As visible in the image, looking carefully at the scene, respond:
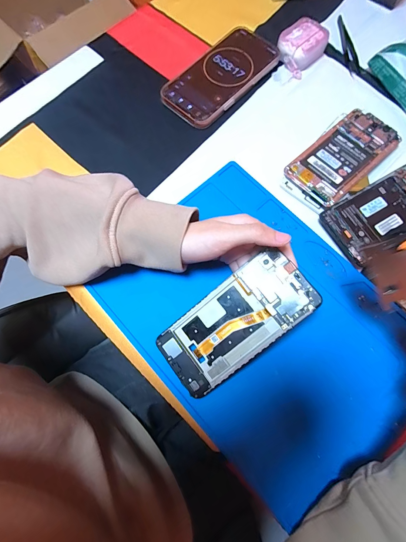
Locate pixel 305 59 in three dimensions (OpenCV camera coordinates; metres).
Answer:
(0.138, -0.286, 0.374)

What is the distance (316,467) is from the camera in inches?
9.78

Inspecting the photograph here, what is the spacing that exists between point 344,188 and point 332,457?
27.6 centimetres

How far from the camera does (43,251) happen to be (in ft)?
0.893

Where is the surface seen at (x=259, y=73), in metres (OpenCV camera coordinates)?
(0.075, -0.262, 0.366)

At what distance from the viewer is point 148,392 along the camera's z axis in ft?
1.603

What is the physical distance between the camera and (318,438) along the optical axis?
0.836 feet

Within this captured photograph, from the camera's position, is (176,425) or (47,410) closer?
(47,410)

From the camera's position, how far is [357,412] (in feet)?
0.852

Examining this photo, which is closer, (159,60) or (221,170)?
(221,170)

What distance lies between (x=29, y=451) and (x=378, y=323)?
39.7cm

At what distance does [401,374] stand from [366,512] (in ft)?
0.414

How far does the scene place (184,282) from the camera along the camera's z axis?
0.975ft

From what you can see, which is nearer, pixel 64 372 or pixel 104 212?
pixel 104 212

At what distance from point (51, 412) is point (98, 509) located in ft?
0.484

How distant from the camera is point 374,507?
0.194 m

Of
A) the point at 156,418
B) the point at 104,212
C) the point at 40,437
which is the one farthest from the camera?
the point at 156,418

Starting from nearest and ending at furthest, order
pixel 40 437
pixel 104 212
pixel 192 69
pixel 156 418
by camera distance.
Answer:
pixel 104 212
pixel 40 437
pixel 192 69
pixel 156 418

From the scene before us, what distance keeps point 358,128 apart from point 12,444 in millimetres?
522

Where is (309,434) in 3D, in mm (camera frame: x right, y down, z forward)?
(100, 154, 256)

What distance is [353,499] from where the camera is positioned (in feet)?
0.681

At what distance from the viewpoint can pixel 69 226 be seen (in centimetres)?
26.2

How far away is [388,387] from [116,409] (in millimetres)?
402
